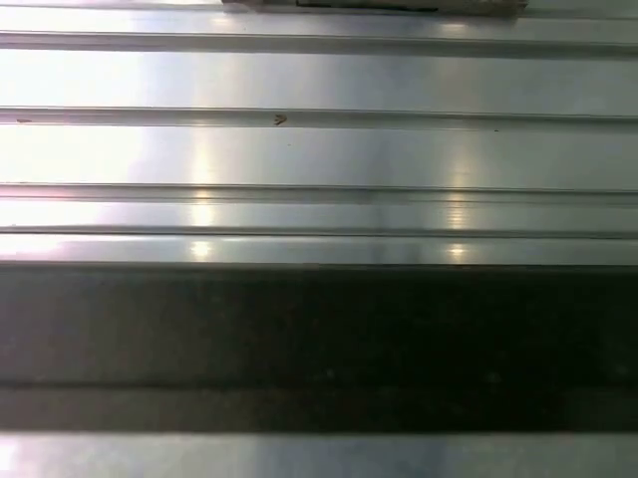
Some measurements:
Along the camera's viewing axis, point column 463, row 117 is 20.6 centimetres out.
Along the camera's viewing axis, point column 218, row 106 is 20.5 centimetres out.
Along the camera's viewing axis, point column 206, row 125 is 20.6 centimetres out.
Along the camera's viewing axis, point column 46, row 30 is 20.4 centimetres out.
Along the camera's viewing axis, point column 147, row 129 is 20.6 centimetres out.
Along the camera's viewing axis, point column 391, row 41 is 20.7 centimetres out.
